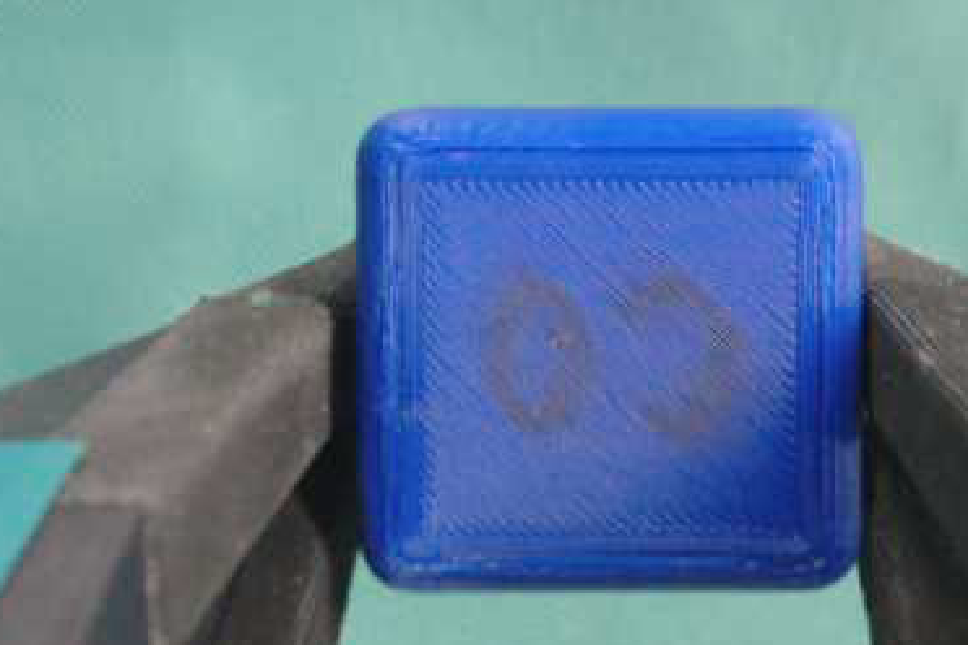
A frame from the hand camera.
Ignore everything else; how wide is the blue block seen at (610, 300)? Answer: 1.6 in
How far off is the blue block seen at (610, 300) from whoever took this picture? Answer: 5.1 in
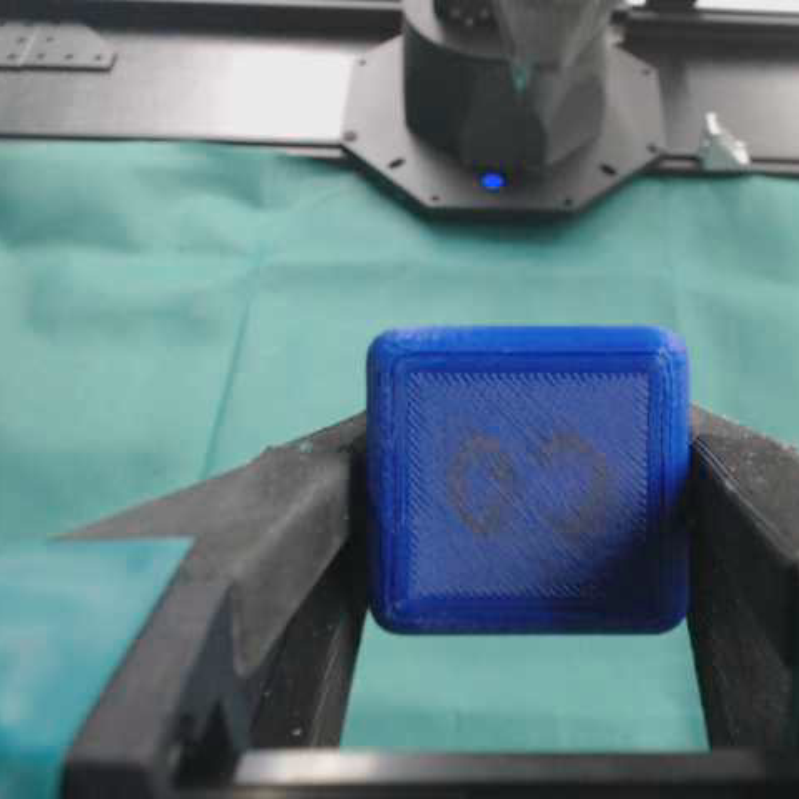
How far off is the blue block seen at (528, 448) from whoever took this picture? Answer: 5.8 in
